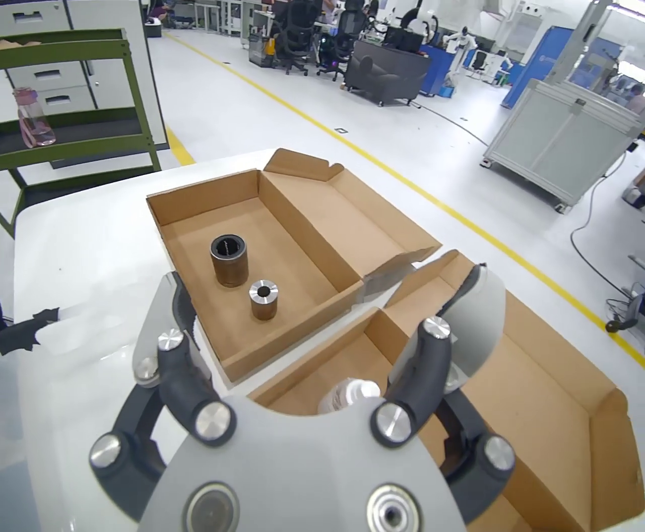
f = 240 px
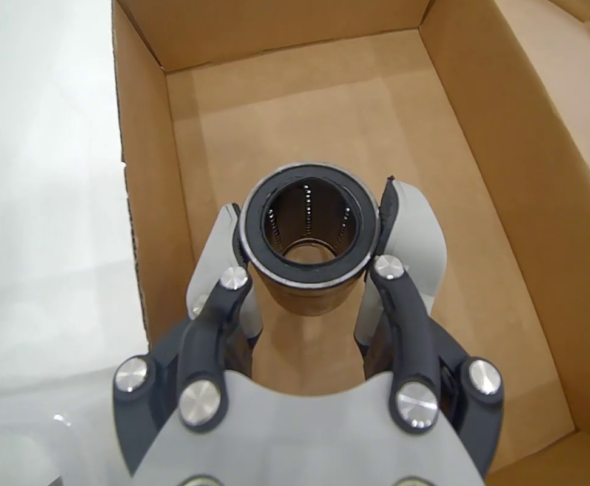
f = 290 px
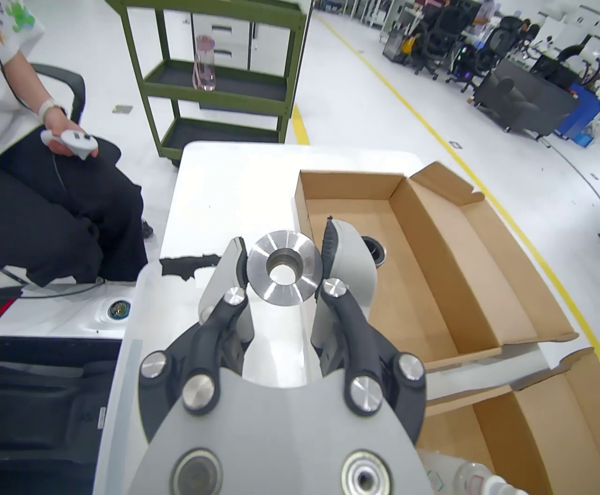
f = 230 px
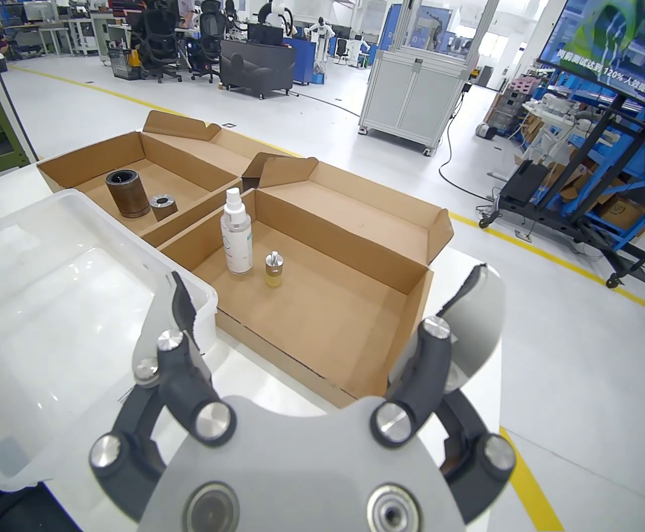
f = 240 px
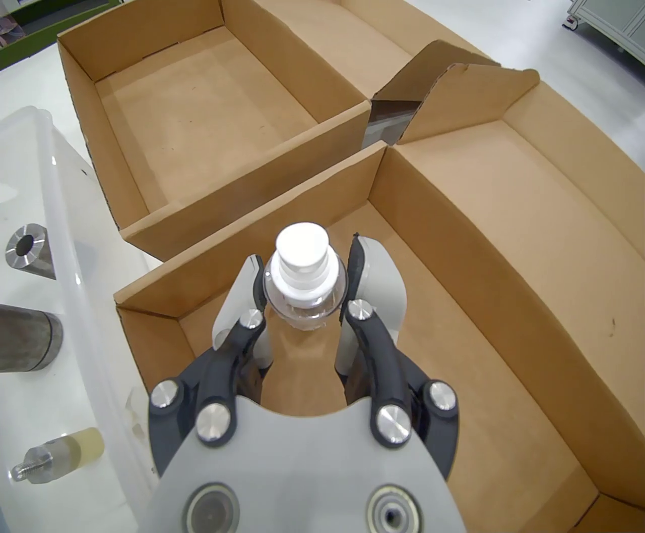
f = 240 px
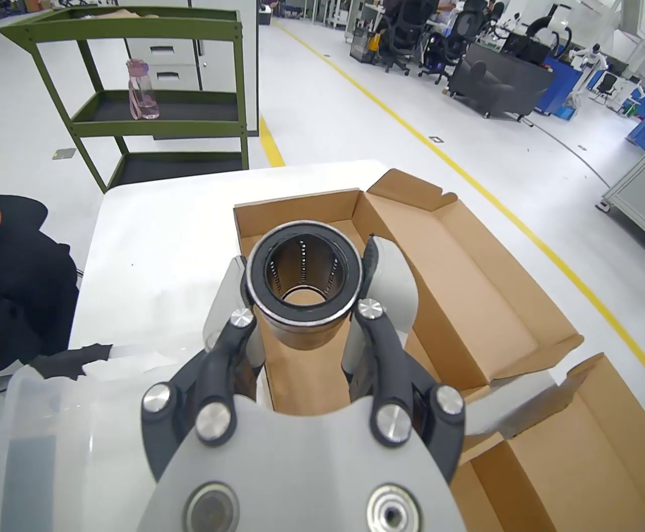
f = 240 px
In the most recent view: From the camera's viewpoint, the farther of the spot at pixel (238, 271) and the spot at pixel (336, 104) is the spot at pixel (336, 104).
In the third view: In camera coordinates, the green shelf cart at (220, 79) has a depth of 108.9cm.
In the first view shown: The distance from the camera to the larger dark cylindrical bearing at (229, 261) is 33.1cm.
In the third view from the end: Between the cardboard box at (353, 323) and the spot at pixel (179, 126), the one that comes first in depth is the cardboard box at (353, 323).
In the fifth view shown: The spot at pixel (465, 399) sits 17.4cm from the camera.
